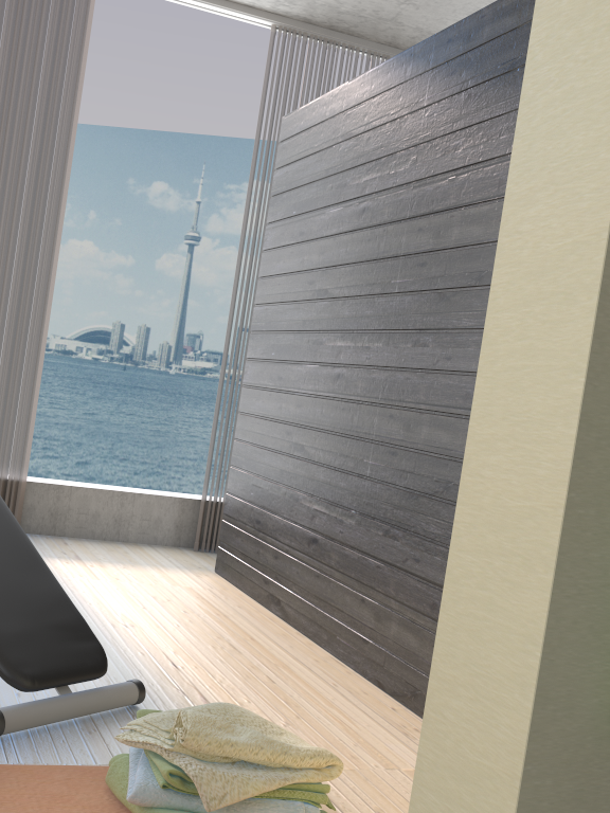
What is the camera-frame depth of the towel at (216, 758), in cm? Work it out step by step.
Edge pixels: (161, 711), (325, 794)
Actual span across the view: about 38.1 cm
Span in pixels = sqrt((325 - 161)^2 + (794 - 711)^2) = 184 px
Focal length: about 940 px
Depth = focal length * actual span / span in pixels = 940 * 38.1 / 184 = 194.6 cm
